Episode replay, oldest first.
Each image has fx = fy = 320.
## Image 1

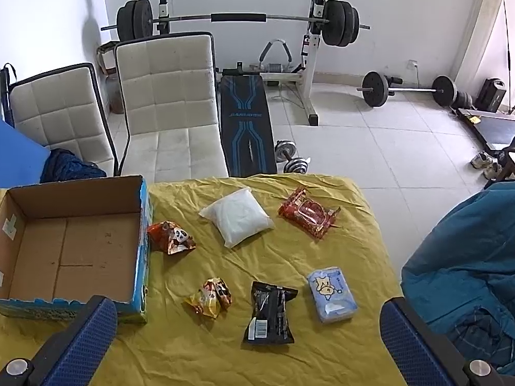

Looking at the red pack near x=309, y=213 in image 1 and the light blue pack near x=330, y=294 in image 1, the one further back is the red pack.
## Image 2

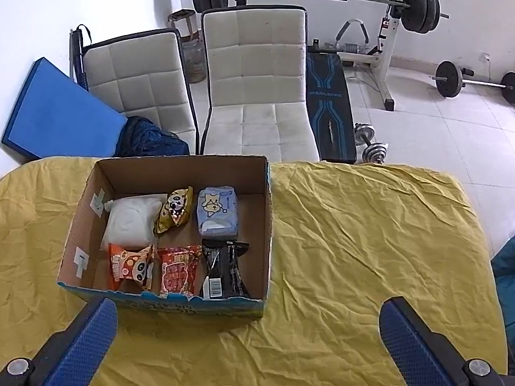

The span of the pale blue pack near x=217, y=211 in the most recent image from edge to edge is 0.07 m.
